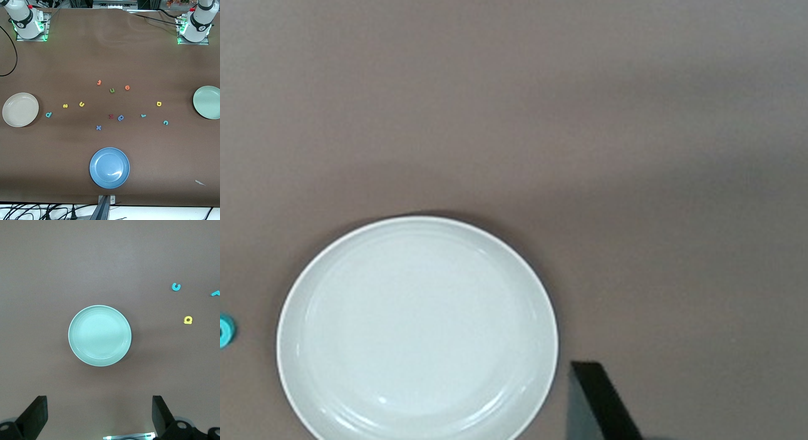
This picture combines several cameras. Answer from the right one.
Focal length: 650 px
Input: How much reach is still needed along the approach axis to get level with the beige plate at column 420, row 342? A rough figure will do.
Output: 30 cm
Input: L/R offset to the beige plate at column 420, row 342 from the tips? A rough figure will do.
Output: right: 1 cm
